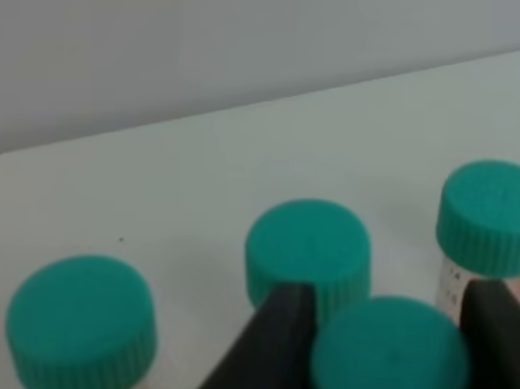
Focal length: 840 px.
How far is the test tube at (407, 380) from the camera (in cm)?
10.2
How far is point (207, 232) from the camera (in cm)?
30.8
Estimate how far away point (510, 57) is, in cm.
42.5
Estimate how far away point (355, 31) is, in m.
0.384
